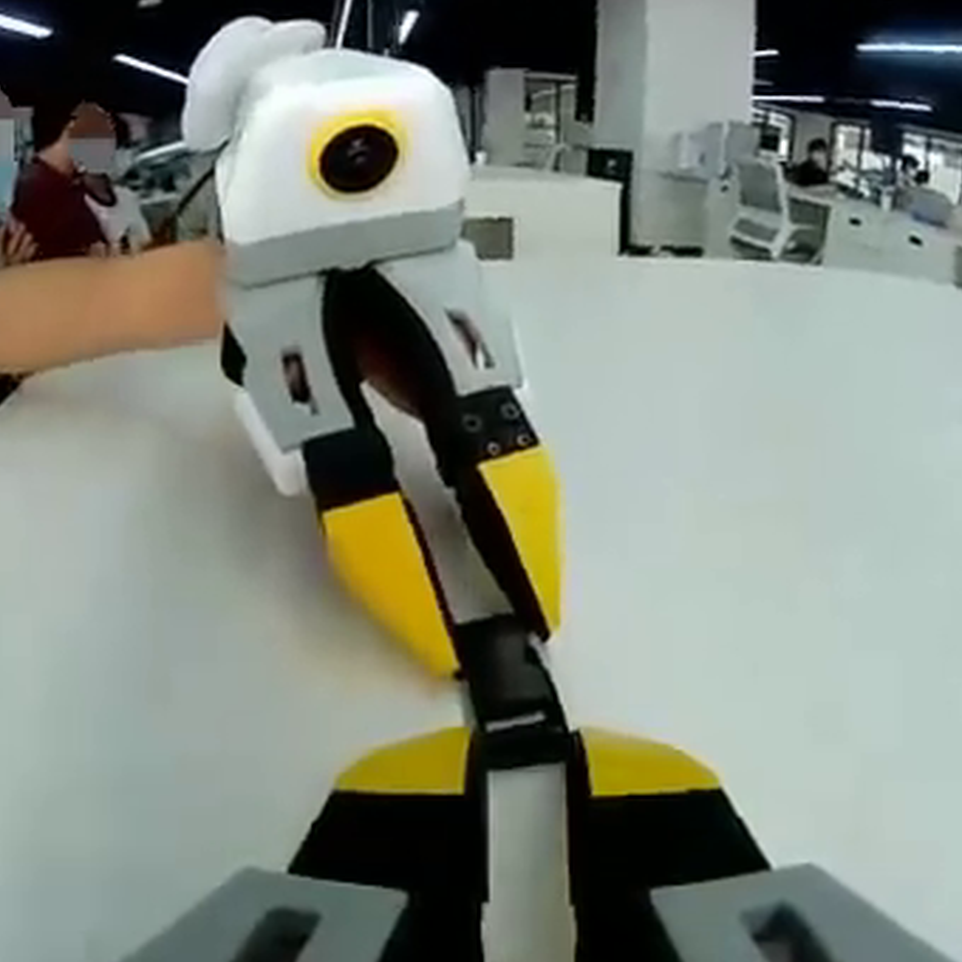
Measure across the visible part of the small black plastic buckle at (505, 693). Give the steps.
True size: about 2.0 cm
Endpoints: (470, 701), (553, 684)
Apparent size = sqrt((553 - 470)^2 + (701 - 684)^2) = 85 px
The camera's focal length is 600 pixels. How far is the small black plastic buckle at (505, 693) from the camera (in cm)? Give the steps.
Depth = focal length * true size / apparent size = 600 * 2.0 / 85 = 14.1 cm
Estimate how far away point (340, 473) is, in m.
0.15
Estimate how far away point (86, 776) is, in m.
0.11
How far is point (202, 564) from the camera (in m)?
0.18
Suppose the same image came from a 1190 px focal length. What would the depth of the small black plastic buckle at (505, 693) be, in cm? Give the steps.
Depth = focal length * true size / apparent size = 1190 * 2.0 / 85 = 28.0 cm
